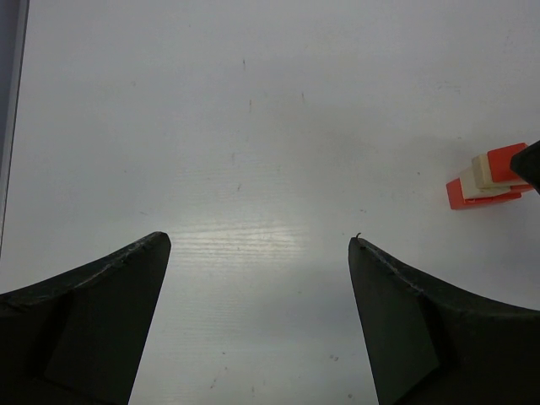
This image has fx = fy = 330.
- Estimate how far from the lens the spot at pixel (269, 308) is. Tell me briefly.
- The distance between the lens and the spot at pixel (269, 308) is 36.1 cm.
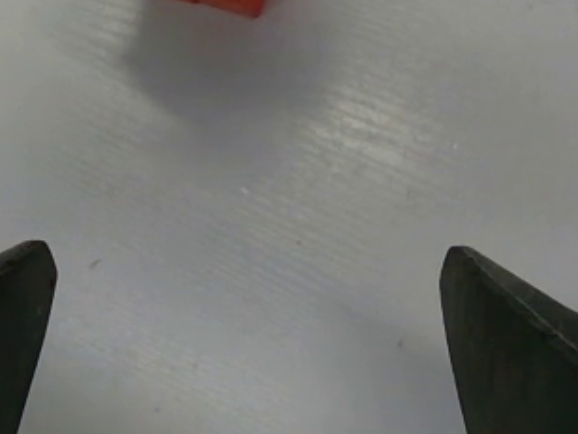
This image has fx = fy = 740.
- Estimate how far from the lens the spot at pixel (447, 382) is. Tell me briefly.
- The distance between the lens and the spot at pixel (447, 382) is 30.7 cm.
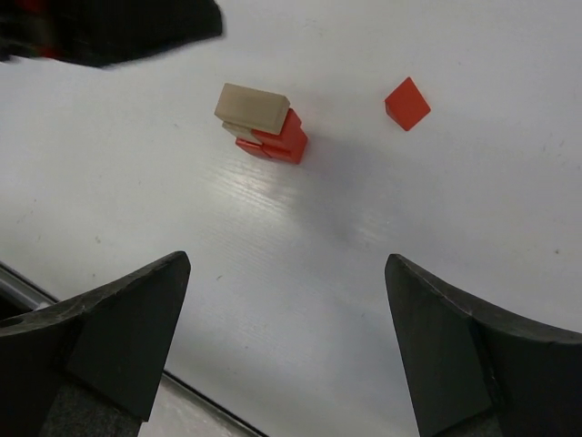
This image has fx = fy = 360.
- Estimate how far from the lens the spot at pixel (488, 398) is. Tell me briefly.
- The distance between the lens and the spot at pixel (488, 398) is 6.8 cm.
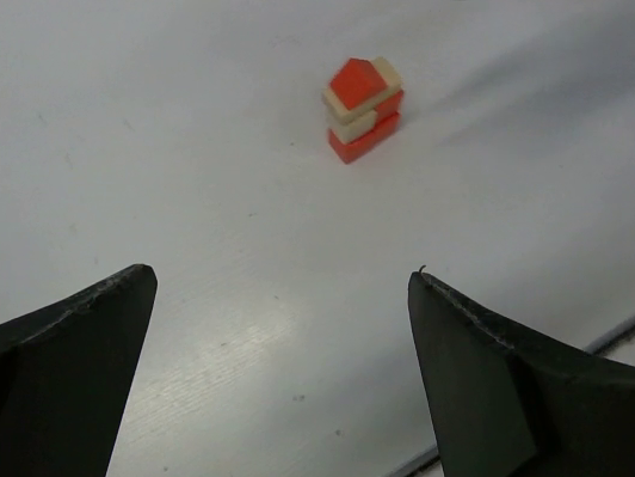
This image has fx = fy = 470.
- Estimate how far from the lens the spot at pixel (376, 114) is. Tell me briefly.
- The distance between the lens and the spot at pixel (376, 114) is 38.2 cm.
